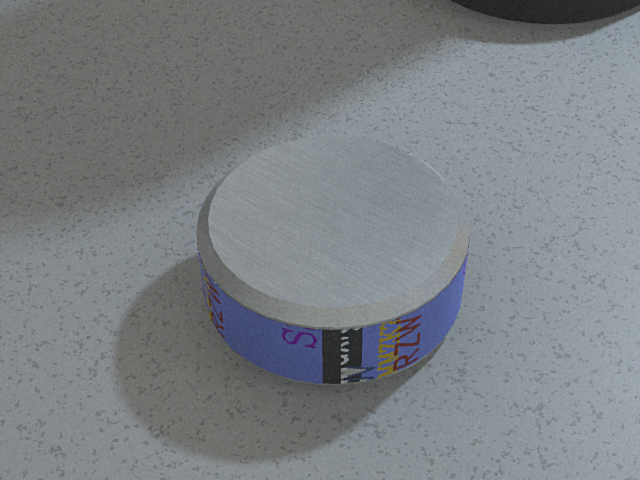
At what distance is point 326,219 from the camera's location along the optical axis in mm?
308

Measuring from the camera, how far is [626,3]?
1.458ft

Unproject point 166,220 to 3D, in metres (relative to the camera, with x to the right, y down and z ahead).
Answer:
(-0.055, -0.007, 0.359)

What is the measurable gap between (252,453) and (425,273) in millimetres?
72

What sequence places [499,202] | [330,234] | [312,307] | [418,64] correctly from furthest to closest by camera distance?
[418,64]
[499,202]
[330,234]
[312,307]

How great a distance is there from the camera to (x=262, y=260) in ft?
0.970

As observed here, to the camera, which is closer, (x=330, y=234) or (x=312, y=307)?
(x=312, y=307)

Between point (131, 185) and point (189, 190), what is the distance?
2.2cm

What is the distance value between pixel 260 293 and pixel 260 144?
11.5 centimetres

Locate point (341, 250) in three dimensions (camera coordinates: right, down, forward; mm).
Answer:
(6, 3, 298)

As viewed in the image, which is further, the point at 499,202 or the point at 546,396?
the point at 499,202

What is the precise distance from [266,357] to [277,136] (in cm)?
12.0

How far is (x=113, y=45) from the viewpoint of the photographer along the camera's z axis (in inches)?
17.29

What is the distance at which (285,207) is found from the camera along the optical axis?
0.312 m

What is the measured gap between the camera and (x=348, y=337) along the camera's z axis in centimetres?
28.6

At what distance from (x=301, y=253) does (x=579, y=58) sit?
19.3 centimetres

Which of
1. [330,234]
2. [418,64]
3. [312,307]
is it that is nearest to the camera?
[312,307]

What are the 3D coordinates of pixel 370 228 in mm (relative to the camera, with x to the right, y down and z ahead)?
(15, -4, 305)

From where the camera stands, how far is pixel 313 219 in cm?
30.8

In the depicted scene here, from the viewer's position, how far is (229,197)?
316 millimetres

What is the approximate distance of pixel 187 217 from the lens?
0.360 metres

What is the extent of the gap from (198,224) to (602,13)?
9.02 inches
